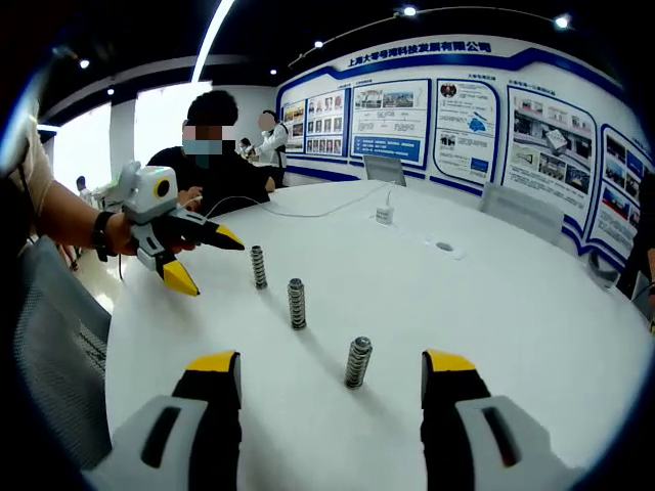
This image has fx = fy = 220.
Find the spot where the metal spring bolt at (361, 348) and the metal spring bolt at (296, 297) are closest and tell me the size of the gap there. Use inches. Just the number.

3.0

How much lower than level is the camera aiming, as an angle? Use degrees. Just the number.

25

